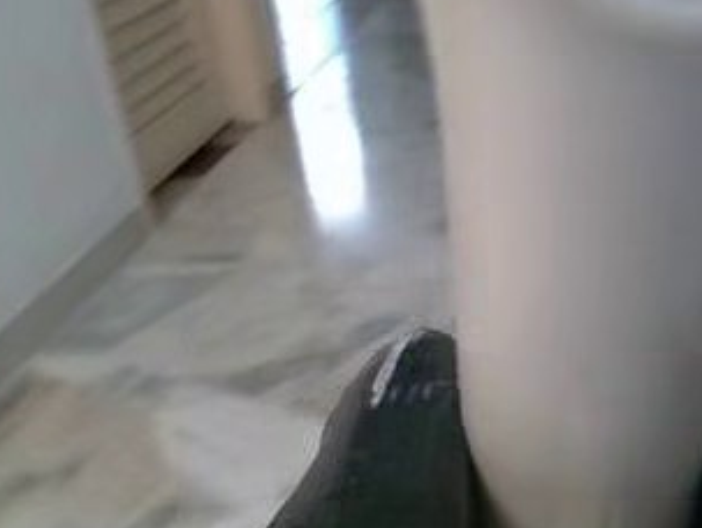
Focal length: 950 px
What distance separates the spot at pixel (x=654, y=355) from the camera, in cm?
about 6.0 centimeters
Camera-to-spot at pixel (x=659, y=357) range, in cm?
about 6.1 centimeters
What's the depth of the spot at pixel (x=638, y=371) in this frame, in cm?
about 6.1 centimeters
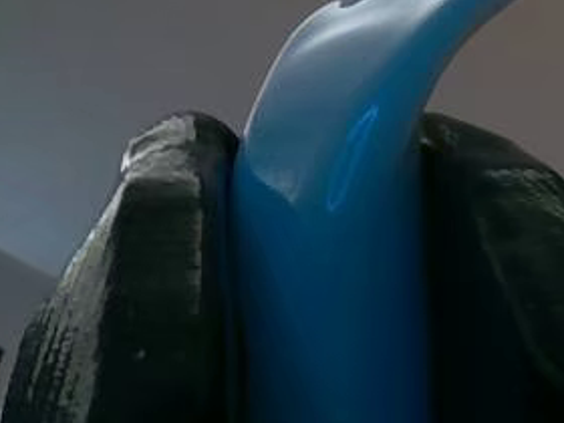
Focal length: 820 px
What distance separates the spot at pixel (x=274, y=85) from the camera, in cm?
about 8.8 centimeters
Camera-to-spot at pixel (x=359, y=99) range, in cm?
about 7.8 centimeters
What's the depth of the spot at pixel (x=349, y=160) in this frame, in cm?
about 7.6 centimeters
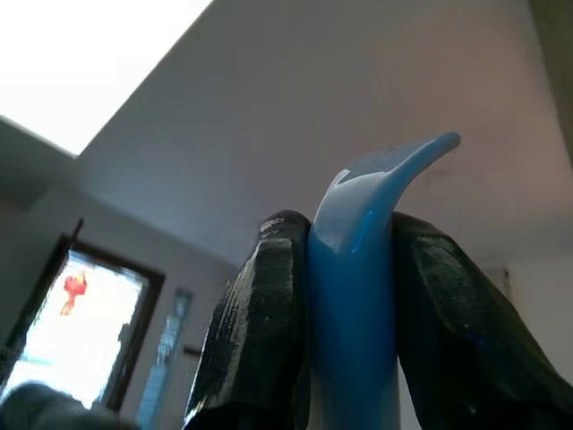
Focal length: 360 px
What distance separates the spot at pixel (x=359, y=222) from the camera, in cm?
about 7.5 centimeters
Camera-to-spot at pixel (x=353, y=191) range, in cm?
about 8.1 centimeters
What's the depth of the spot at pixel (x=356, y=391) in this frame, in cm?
about 7.6 centimeters
